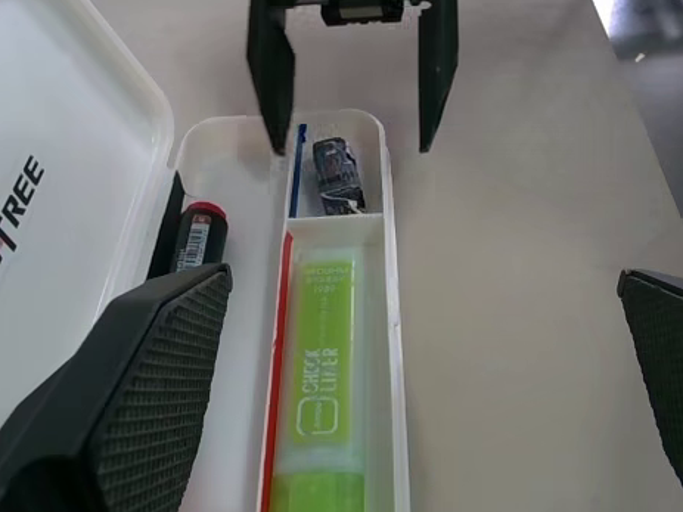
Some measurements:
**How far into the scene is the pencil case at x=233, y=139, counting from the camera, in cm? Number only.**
26.9

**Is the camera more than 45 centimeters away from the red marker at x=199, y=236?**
Nope

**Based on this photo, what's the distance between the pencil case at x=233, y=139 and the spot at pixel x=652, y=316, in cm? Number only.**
21.5

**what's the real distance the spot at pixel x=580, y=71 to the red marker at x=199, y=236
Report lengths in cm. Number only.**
23.0

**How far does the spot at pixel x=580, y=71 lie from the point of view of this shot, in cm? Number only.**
31.2

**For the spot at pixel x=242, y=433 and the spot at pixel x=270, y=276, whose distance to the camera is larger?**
spot at pixel x=270, y=276

